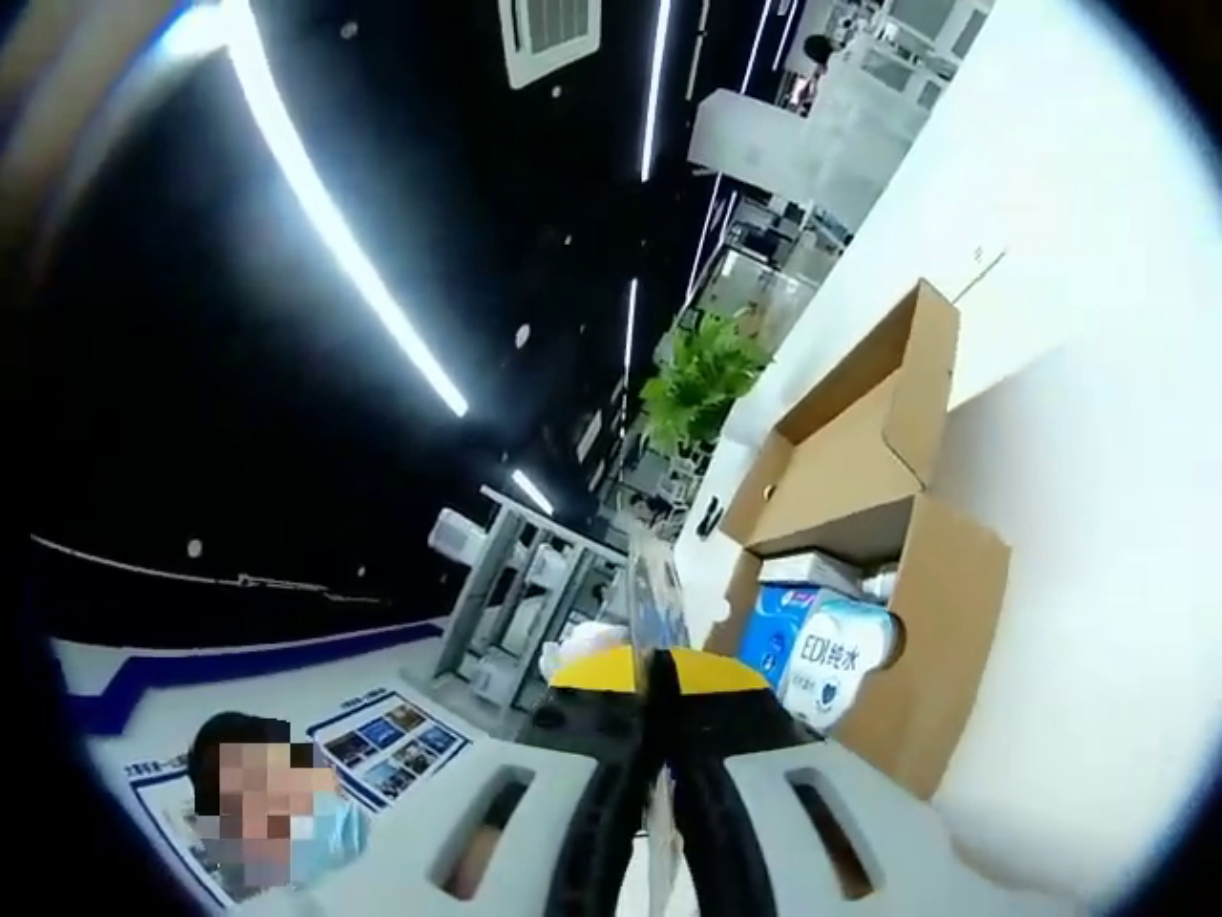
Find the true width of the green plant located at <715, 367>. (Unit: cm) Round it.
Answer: about 18 centimeters
